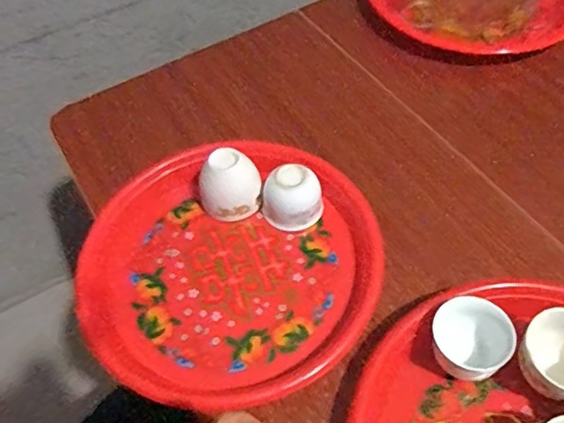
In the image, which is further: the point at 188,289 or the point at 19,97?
the point at 19,97

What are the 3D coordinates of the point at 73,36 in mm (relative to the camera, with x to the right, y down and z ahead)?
(-280, -235, 739)

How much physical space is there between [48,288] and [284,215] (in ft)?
2.46

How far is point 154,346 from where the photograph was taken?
0.42m

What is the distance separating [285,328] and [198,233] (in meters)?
0.12

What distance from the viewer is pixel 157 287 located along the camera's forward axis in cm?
45.1

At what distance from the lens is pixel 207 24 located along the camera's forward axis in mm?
836

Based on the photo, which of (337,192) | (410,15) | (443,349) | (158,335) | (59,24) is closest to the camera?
(443,349)

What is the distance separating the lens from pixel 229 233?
18.63 inches

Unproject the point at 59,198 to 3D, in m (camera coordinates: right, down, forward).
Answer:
(-0.373, -0.022, 0.925)

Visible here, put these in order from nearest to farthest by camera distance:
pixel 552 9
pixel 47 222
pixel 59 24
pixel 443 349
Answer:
pixel 443 349 < pixel 552 9 < pixel 59 24 < pixel 47 222

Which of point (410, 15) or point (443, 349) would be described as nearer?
point (443, 349)

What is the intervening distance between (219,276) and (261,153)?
0.12 m

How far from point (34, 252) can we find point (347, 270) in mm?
726

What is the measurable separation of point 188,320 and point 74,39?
1.610ft

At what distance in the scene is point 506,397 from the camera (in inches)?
14.68

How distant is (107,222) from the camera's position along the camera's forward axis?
47.3 cm

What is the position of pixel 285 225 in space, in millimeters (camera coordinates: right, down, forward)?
(4, 12, 468)

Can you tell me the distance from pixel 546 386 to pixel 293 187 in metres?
0.24

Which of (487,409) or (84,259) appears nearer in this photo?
(487,409)

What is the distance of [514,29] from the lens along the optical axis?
23.21 inches

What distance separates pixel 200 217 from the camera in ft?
1.58

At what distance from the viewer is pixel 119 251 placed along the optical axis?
469 millimetres
